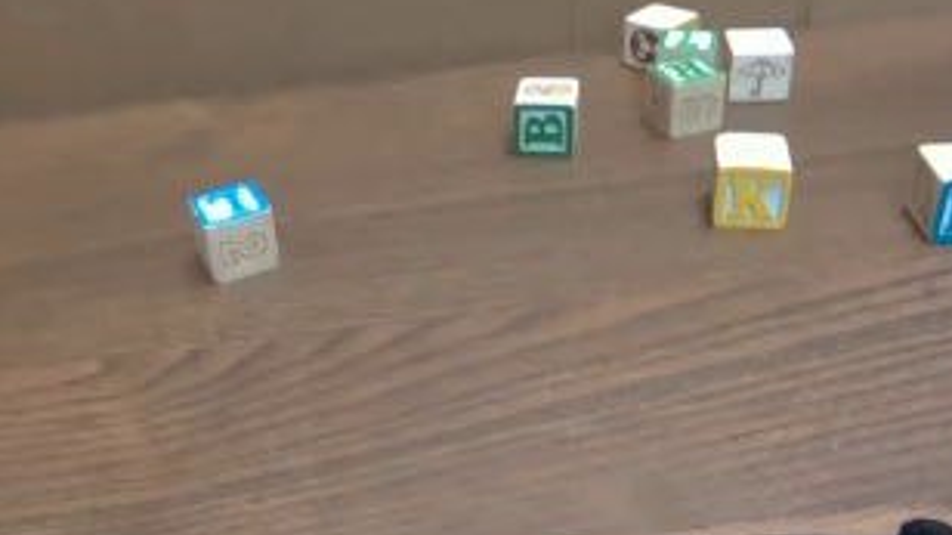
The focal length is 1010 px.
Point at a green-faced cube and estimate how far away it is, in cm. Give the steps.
Pixel: (545, 94)
Endpoints: (547, 78), (547, 156)
Size in pixels = 156 - 78 = 78 px
Actual size: about 3.9 cm
Depth = focal length * actual size / size in pixels = 1010 * 3.9 / 78 = 50.5 cm
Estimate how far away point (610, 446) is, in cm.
33.3
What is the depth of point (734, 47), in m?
0.53
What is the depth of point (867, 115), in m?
0.51
